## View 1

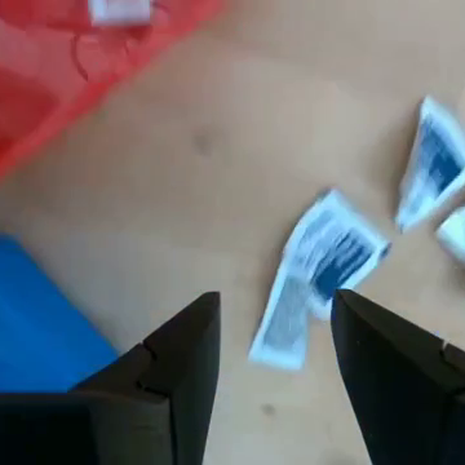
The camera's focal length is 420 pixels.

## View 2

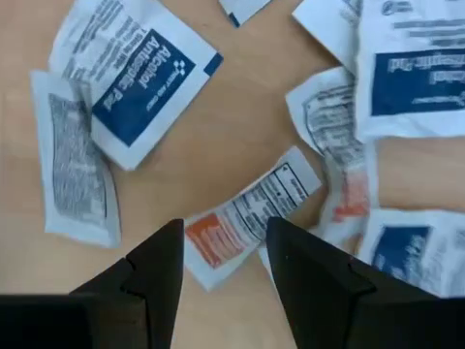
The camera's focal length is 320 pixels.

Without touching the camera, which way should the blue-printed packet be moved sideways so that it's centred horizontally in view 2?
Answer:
right
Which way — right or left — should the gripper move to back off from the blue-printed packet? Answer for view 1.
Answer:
left
